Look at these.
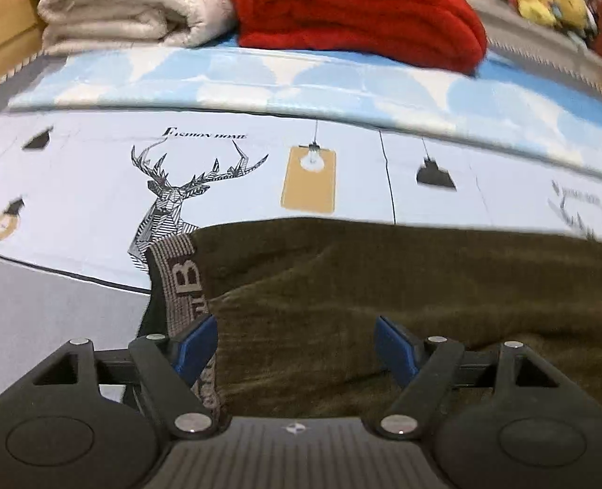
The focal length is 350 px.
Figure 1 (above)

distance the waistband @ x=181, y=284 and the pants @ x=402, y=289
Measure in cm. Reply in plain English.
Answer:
19.1 cm
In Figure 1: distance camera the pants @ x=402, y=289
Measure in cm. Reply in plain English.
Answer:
It's roughly 30.7 cm from the lens.
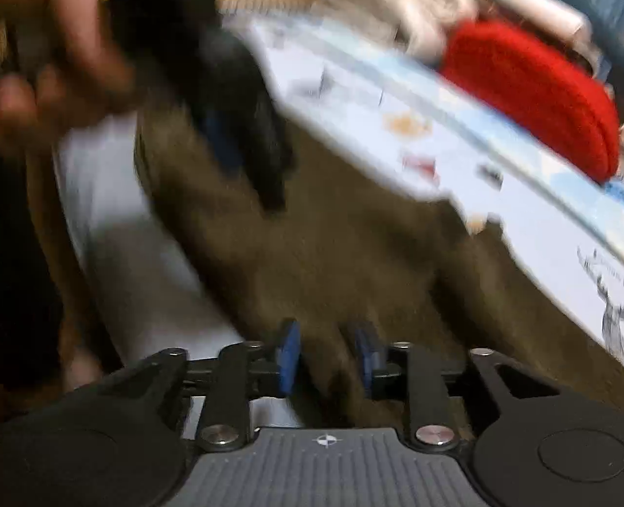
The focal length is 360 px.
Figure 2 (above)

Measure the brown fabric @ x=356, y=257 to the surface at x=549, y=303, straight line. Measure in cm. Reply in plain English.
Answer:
18.0 cm
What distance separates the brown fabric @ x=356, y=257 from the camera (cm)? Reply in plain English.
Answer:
About 31.3 cm.
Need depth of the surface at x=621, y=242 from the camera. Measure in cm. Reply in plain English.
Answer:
54.5 cm.
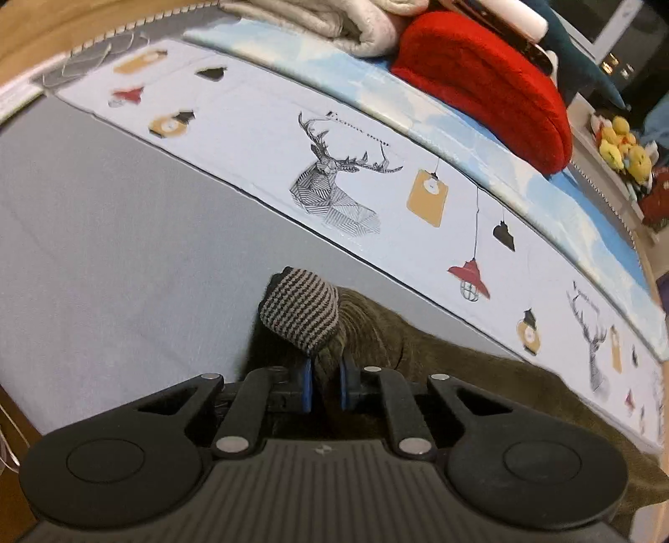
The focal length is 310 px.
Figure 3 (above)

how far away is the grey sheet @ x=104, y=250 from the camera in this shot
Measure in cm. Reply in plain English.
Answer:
It's about 26.2 cm away.
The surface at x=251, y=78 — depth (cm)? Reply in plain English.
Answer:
Somewhere near 48.1 cm.
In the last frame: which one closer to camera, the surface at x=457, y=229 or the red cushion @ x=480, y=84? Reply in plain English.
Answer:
It looks like the surface at x=457, y=229 is nearer.
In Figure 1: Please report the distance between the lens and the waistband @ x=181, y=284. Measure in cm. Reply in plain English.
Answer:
Its depth is about 26.4 cm.
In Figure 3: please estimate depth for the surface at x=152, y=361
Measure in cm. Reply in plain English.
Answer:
Its depth is about 23.5 cm.
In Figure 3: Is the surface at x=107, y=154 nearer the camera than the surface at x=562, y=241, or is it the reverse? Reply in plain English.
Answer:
The surface at x=107, y=154, I think.
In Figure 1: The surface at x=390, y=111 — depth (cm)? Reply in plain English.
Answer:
Close to 52.8 cm.
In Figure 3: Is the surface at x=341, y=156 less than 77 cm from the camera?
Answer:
yep
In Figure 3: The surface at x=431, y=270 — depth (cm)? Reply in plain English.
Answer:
Close to 38.6 cm.
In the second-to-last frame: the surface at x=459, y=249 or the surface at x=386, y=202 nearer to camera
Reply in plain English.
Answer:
The surface at x=459, y=249.
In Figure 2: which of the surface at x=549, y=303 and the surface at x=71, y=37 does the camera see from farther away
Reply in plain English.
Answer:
It would be the surface at x=549, y=303.
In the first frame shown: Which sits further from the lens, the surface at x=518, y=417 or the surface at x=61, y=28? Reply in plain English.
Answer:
I'd go with the surface at x=61, y=28.
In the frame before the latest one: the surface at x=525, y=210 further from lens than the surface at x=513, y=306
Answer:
yep
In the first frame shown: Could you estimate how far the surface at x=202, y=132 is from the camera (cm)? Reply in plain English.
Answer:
It's 46.0 cm away.
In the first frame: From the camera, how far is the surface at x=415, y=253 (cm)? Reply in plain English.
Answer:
The surface at x=415, y=253 sits about 33.6 cm away.
